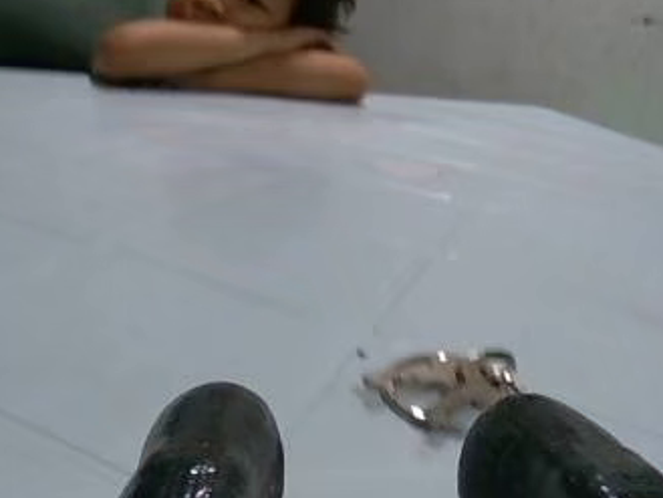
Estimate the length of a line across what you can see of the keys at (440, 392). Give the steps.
True size ≈ 4.3 cm
Edges: (371, 392), (516, 392)
Apparent size = 516 - 371 = 145 px
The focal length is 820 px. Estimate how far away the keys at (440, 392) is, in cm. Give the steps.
Depth = focal length * true size / apparent size = 820 * 4.3 / 145 = 24.3 cm
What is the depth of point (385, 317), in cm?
28.0
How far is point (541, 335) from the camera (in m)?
0.284
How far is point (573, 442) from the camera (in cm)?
8.3
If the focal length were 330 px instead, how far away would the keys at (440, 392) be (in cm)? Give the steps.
Depth = focal length * true size / apparent size = 330 * 4.3 / 145 = 9.8 cm
